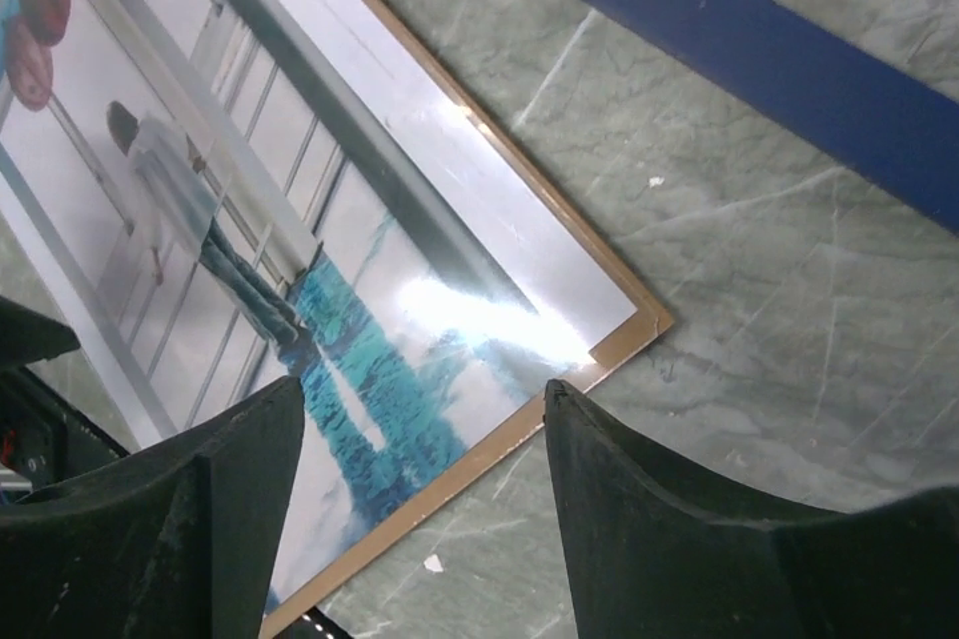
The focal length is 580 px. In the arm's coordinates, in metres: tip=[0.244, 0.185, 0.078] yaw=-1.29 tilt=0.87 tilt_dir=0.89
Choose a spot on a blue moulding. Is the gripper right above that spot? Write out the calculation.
Blue moulding: pixel (902, 133)
Where the gripper would land: (530, 343)
Gap right in the image ≈ 0.095 m
Gap up in the image ≈ 0.064 m
Image right, in the arm's axes = (cos(yaw), sin(yaw)) = (cos(-1.29), sin(-1.29)) = (0.277, -0.961)
Image up, in the arm's axes = (-sin(yaw), cos(yaw)) = (0.961, 0.277)
Move = gap right × image right + gap up × image up = 0.095 × (0.277, -0.961) + 0.064 × (0.961, 0.277) = (0.088, -0.074) m
New position = tip + move = (0.244, 0.185) + (0.088, -0.074) = (0.332, 0.111) m
Length of the move = √(0.088² + (-0.074)²) = 0.115 m
Lined up (within 0.02 m)? 0.115 ≥ 0.02, so no
